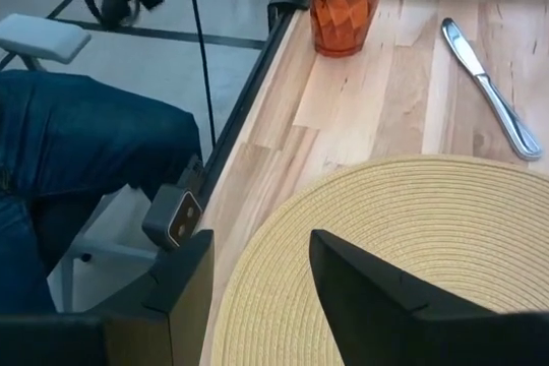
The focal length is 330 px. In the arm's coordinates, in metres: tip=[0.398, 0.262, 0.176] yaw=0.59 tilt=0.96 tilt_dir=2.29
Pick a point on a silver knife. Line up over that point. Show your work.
Silver knife: at (526, 146)
Where the gripper would land: (283, 335)
Offset right in the image: about 0.237 m
Offset up in the image: about 0.157 m
Image right, in the arm's axes = (cos(yaw), sin(yaw)) = (cos(0.59), sin(0.59)) = (0.831, 0.556)
Image up, in the arm's axes = (-sin(yaw), cos(yaw)) = (-0.556, 0.831)
Move = offset right * image right + offset up * image up = 0.237 * (0.831, 0.556) + 0.157 * (-0.556, 0.831) = (0.110, 0.262) m
Target = tip + move = (0.398, 0.262) + (0.110, 0.262) = (0.508, 0.524) m
Length of the move = sqrt(0.110^2 + 0.262^2) = 0.284 m
Lined up already (within 0.02 m)? 0.284 >= 0.02, so no
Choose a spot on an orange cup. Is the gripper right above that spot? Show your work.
Orange cup: at (343, 16)
Where the gripper would land: (283, 335)
Offset right in the image: about 0.094 m
Offset up in the image: about 0.315 m
Image right, in the arm's axes = (cos(yaw), sin(yaw)) = (cos(0.59), sin(0.59)) = (0.831, 0.556)
Image up, in the arm's axes = (-sin(yaw), cos(yaw)) = (-0.556, 0.831)
Move = offset right * image right + offset up * image up = 0.094 * (0.831, 0.556) + 0.315 * (-0.556, 0.831) = (-0.097, 0.314) m
Target = tip + move = (0.398, 0.262) + (-0.097, 0.314) = (0.301, 0.576) m
Length of the move = sqrt((-0.097)^2 + 0.314^2) = 0.329 m
Lined up (within 0.02 m)? 0.329 >= 0.02, so no
